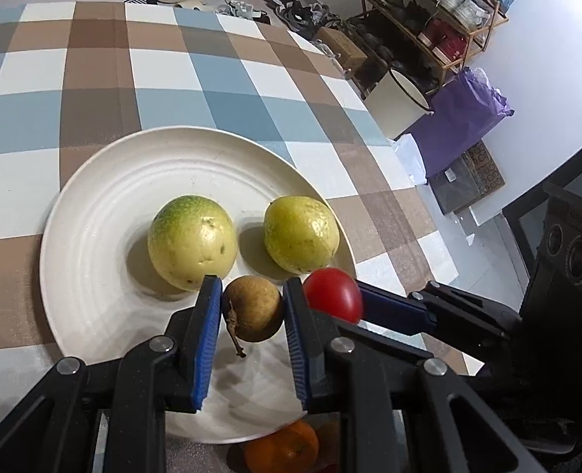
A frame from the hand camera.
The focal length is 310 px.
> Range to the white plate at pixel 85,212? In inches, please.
Approx. 5.8 in
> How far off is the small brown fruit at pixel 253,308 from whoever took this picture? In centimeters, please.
Approx. 11.5 cm
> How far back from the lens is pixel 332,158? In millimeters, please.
Approx. 313 mm
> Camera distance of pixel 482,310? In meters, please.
Approx. 0.167 m
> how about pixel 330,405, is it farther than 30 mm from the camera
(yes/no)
Yes
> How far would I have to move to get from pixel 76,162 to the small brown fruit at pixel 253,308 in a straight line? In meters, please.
Approx. 0.159 m
